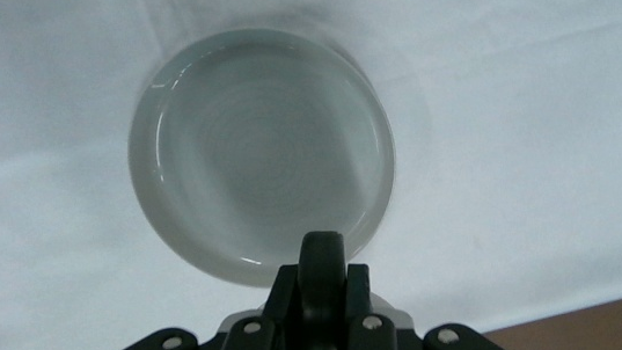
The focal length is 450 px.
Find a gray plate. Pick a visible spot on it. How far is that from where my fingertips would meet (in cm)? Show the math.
Where the fingertips would meet: pixel (323, 289), depth ~ 16.4 cm
Gray plate: pixel (257, 147), depth ~ 31.3 cm
Ahead = object depth - fingertip depth = 31.3 - 16.4 = 14.9 cm
Right of the fingertips ~ -5.6 cm
Down from the fingertips ~ -4.4 cm
Distance = sqrt(ahead**2 + right**2 + down**2) = sqrt(14.9**2 + (-5.6)**2 + (-4.4)**2) = 16.5 cm
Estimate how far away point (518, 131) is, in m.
0.306
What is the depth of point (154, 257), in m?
0.339
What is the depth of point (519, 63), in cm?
29.7
